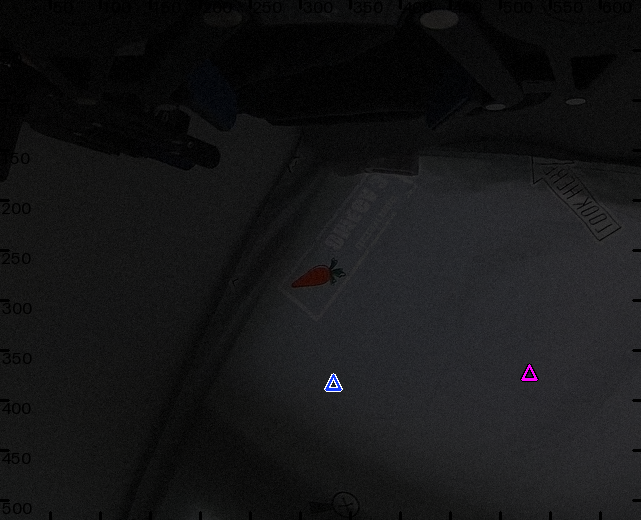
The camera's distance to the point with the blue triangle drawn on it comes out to 359 millimeters.
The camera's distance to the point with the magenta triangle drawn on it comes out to 282 millimeters.
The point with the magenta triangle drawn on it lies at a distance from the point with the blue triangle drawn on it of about 190 millimeters.
